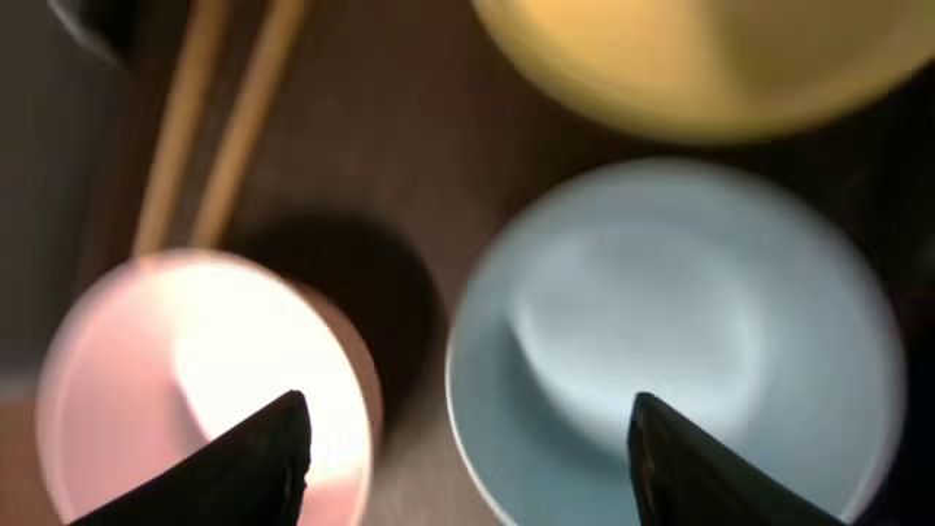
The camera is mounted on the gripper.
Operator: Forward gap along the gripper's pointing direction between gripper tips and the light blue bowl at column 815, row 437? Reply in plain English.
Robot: It's 37 mm.
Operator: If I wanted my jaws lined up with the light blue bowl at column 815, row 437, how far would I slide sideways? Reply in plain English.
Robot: Maybe 107 mm right.
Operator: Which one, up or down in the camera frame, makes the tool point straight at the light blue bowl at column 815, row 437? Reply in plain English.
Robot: Down, in the camera frame.
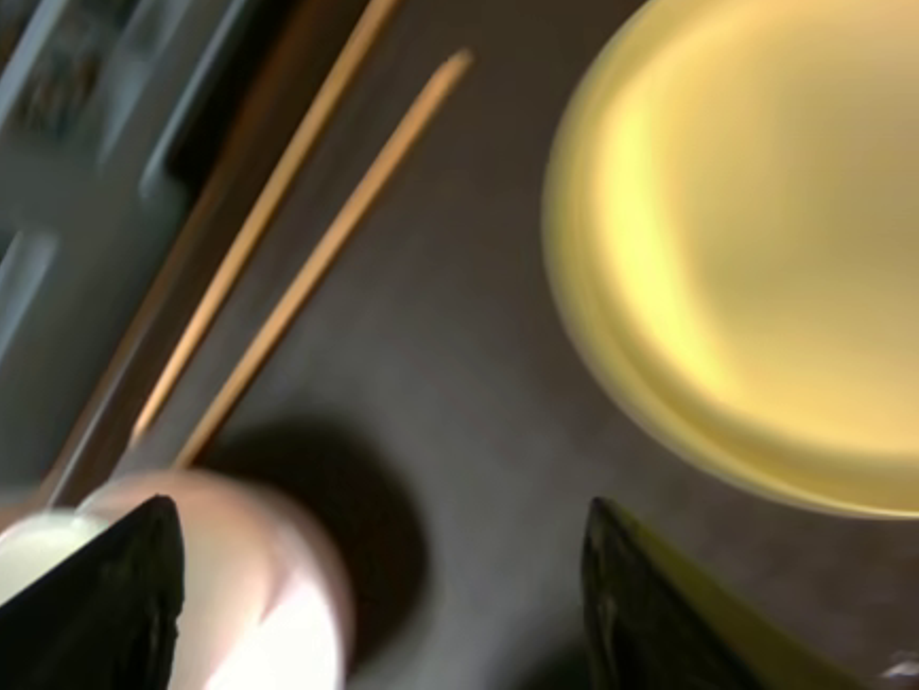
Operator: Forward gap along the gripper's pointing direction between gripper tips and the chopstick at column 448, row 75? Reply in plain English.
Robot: It's 204 mm.
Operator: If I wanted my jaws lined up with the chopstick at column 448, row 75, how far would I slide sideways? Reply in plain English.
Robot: Maybe 27 mm right.
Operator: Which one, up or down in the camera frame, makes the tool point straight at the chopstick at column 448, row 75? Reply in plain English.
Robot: Up, in the camera frame.
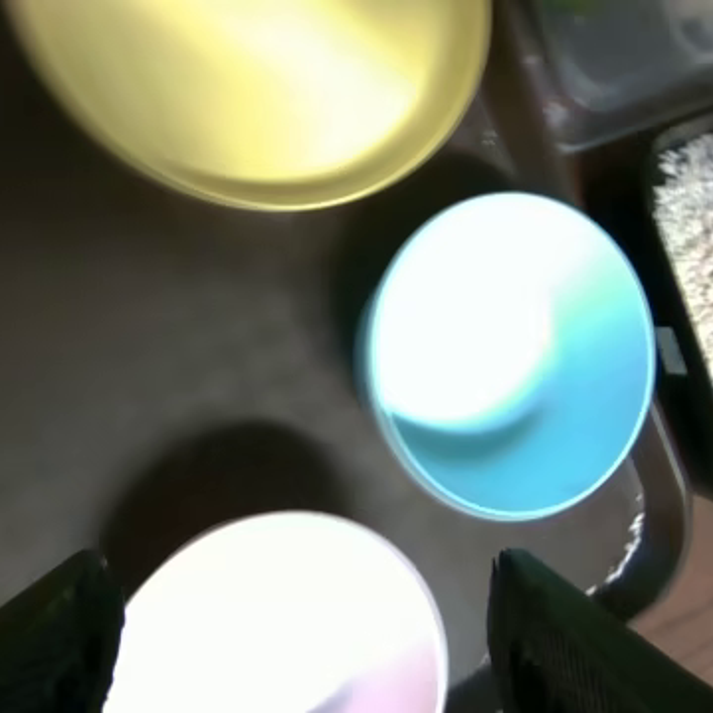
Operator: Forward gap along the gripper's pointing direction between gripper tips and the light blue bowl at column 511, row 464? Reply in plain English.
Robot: It's 150 mm.
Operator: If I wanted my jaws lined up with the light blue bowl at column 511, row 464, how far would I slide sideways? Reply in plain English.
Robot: Maybe 91 mm right.
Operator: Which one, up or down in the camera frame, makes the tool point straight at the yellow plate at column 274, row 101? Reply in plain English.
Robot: Up, in the camera frame.
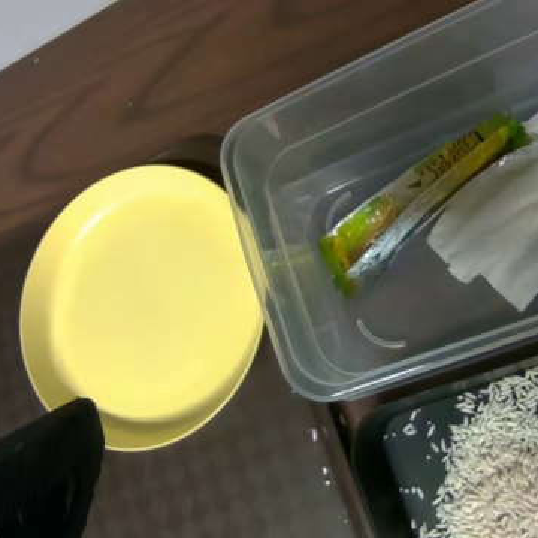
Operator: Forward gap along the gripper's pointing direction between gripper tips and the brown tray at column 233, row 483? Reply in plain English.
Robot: It's 141 mm.
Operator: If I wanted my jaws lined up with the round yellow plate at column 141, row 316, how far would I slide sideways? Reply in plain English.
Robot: Maybe 125 mm left.
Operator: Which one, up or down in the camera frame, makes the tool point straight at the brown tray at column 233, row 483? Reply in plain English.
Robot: Down, in the camera frame.
